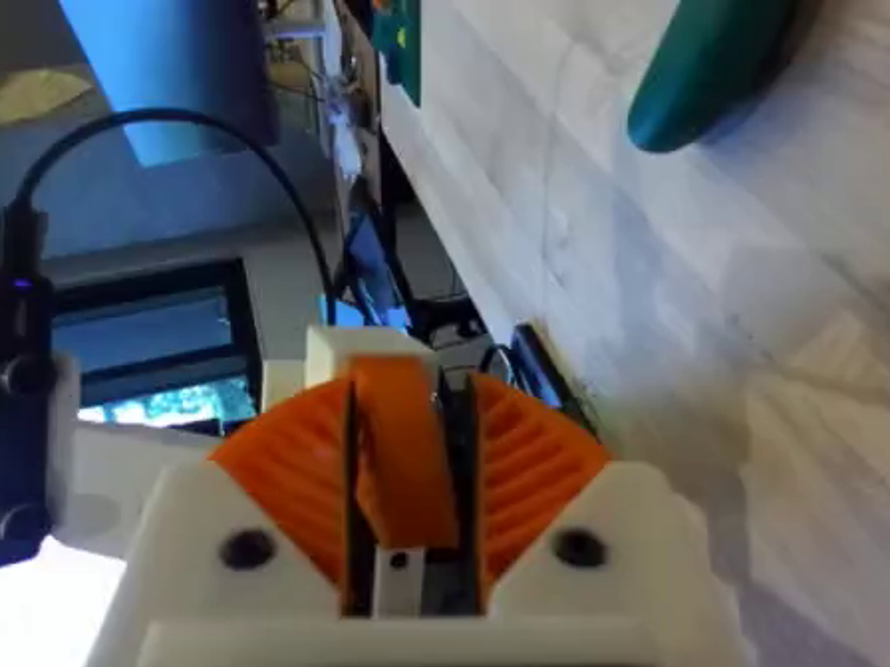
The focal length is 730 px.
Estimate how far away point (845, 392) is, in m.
0.236
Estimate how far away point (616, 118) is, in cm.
34.2
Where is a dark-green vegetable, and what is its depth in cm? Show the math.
Pixel: (730, 72)
Edge pixels: (658, 47), (755, 93)
Apparent size = sqrt((755 - 658)^2 + (93 - 47)^2) = 107 px
True size ≈ 3.7 cm
Depth = focal length * true size / apparent size = 730 * 3.7 / 107 = 25.2 cm
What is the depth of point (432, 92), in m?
0.634
